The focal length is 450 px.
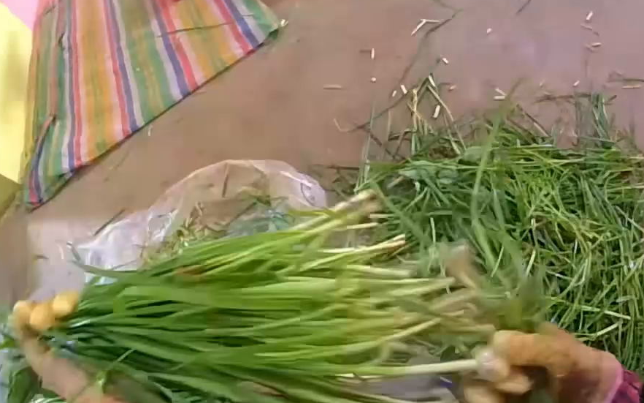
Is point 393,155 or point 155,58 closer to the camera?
point 393,155

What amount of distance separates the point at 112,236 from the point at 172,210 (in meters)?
0.178

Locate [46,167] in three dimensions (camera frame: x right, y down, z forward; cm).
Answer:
(-92.0, -13.5, 131.2)

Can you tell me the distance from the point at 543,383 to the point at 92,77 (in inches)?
66.38

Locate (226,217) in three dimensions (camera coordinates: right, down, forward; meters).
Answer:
(-0.217, 0.036, 1.011)

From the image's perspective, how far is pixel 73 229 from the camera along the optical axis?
119.7cm

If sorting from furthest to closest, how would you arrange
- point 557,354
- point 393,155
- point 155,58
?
point 155,58, point 393,155, point 557,354

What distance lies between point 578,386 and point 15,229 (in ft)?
5.729

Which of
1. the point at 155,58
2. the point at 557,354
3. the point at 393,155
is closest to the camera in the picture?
the point at 557,354

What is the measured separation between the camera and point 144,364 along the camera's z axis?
26.8 cm

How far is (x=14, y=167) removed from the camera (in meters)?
1.340

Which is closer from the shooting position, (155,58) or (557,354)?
(557,354)

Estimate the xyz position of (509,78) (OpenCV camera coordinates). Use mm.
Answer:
(441, -294, 965)

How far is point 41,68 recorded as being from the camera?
1667mm

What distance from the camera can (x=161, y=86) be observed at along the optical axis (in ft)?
4.215

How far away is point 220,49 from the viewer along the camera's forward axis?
1.267 m

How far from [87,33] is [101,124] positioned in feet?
2.119

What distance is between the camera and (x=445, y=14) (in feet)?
3.664

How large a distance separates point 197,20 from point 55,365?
4.339ft

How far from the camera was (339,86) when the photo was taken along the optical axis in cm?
109.4

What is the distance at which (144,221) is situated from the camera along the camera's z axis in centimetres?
101.1

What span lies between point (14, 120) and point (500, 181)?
1.688 meters
